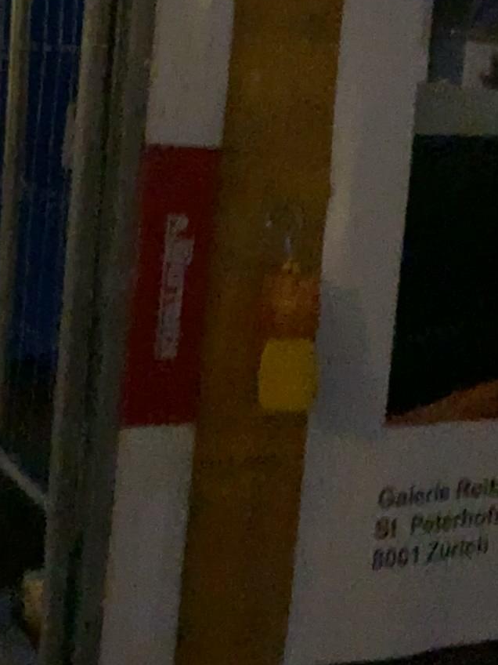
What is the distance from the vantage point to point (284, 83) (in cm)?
223

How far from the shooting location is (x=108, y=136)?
212 centimetres

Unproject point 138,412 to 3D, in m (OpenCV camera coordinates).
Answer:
(-0.20, 0.14, 2.24)

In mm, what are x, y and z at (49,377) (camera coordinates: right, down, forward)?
(-418, 93, 2656)

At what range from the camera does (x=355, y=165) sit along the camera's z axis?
2.31 m

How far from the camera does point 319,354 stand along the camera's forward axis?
2.39 metres

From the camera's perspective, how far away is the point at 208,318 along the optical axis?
226 centimetres

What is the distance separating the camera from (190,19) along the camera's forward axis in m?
2.10

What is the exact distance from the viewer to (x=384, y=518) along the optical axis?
255 cm

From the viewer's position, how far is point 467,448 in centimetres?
261

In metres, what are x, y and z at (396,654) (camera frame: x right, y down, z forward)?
(0.30, 0.64, 2.66)

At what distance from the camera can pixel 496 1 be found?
7.93ft
